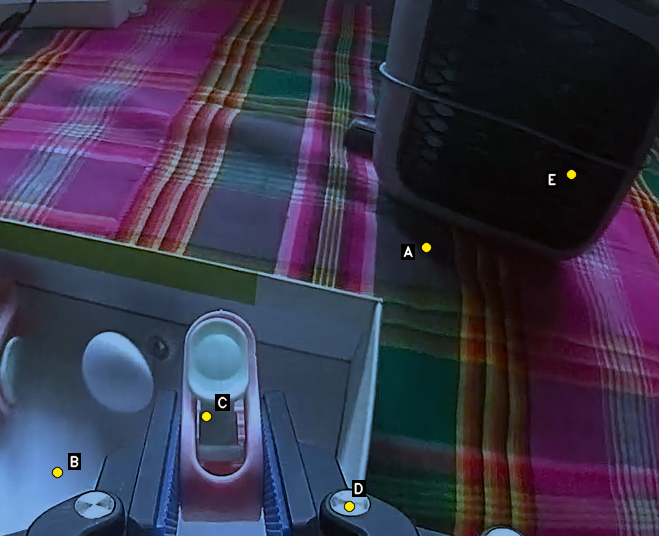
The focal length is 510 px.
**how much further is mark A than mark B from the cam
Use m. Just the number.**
0.092

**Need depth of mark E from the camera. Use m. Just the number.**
0.187

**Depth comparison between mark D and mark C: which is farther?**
mark C

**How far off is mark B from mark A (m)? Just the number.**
0.169

